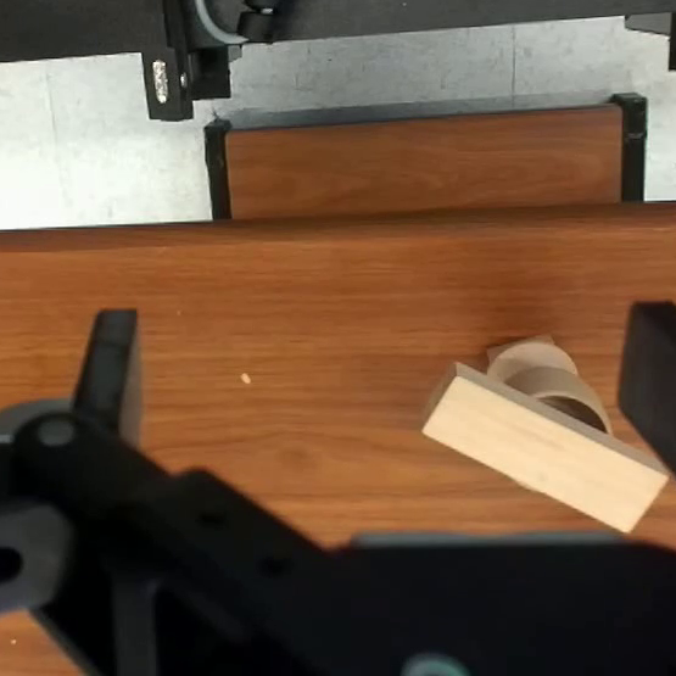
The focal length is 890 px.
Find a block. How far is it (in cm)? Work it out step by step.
Position in the image: (560, 458)
Edge pixels: (434, 395), (651, 502)
Apparent size = √((651 - 434)² + (502 - 395)²) = 242 px
True size ≈ 9.6 cm
Depth = focal length × true size / apparent size = 890 × 9.6 / 242 = 35.3 cm
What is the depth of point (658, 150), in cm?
114.4
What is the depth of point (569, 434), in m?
0.347
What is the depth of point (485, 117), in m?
1.100
